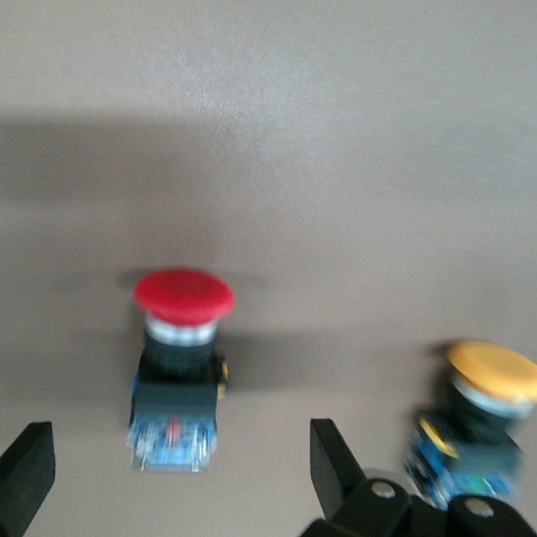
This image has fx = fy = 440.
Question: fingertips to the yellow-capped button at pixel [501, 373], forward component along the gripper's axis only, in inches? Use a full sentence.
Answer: The approach depth from the fingertips to the yellow-capped button at pixel [501, 373] is about 0.7 in.

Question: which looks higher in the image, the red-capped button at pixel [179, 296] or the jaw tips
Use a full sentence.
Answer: The red-capped button at pixel [179, 296] is higher in the image.

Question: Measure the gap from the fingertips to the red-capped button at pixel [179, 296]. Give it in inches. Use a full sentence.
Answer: Distance from the claw tips to the red-capped button at pixel [179, 296] is estimated at 2.0 in.

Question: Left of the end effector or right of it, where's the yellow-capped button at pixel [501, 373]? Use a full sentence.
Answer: The lateral correction needed for the yellow-capped button at pixel [501, 373] is to the right.

